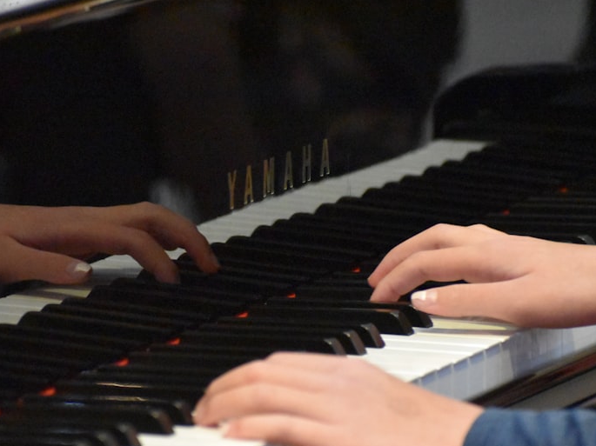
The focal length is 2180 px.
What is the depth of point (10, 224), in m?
1.207
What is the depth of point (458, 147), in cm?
150.7
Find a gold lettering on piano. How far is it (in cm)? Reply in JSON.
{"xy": [272, 176], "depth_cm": 136.2}
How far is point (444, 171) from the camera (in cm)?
148.2
